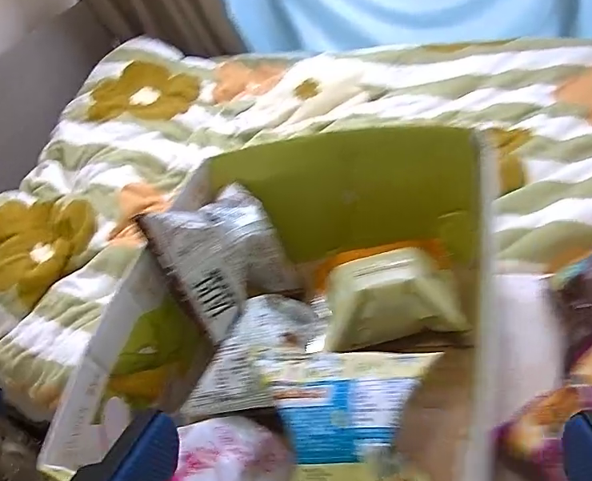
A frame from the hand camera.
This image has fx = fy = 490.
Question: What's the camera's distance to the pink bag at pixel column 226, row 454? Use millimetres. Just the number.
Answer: 271

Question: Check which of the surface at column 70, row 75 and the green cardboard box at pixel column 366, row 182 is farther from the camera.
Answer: surface at column 70, row 75

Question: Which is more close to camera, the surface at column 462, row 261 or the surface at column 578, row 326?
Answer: surface at column 578, row 326

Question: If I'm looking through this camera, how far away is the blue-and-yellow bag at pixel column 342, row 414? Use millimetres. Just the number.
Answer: 262

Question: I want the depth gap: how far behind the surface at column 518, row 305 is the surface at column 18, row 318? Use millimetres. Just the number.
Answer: 429

